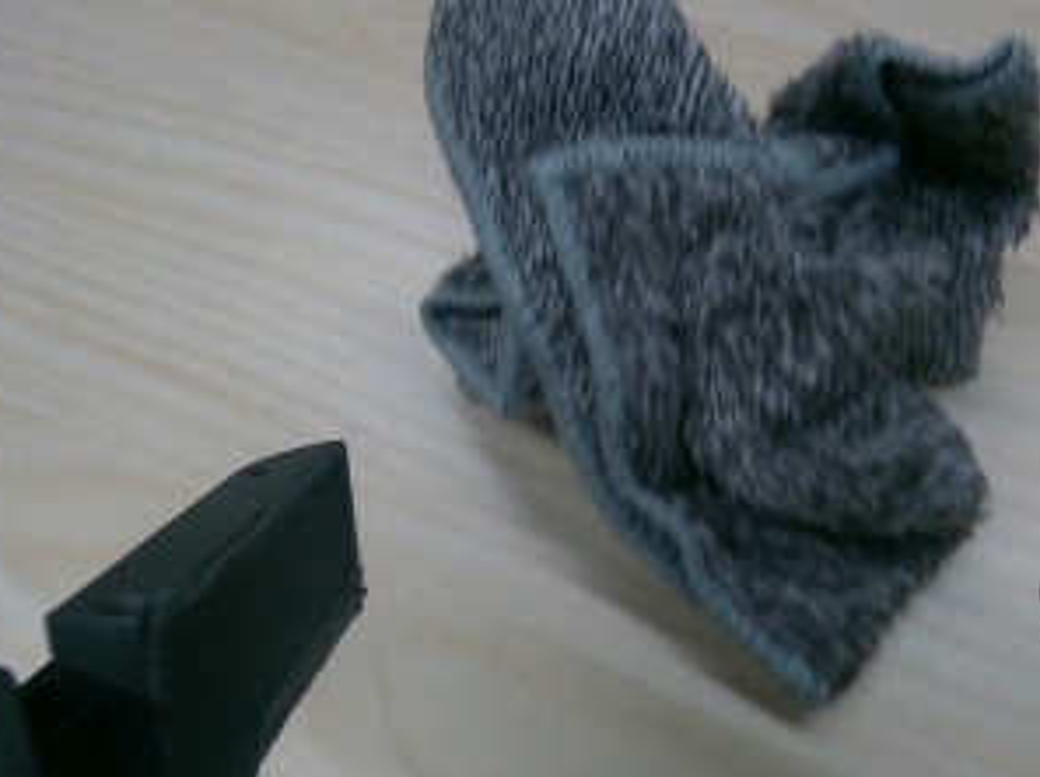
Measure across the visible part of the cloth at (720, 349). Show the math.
Actual size ≈ 12.8 cm
Opposite edges: (420, 316), (970, 377)
Apparent size = √((970 − 420)² + (377 − 316)²) = 553 px
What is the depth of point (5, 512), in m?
0.17
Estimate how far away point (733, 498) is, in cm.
15.2
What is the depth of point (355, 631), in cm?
15.8
